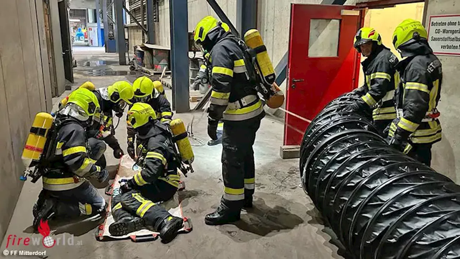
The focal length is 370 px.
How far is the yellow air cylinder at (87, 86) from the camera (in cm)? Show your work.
Endpoints: (79, 85), (95, 89)
Physical size ≈ 17.1 cm
Size in the image = √((95 − 79)² + (89 − 85)²) = 16 px
Distance from the camera = focal length × physical size / size in the image = 370 × 17.1 / 16 = 395.4 cm
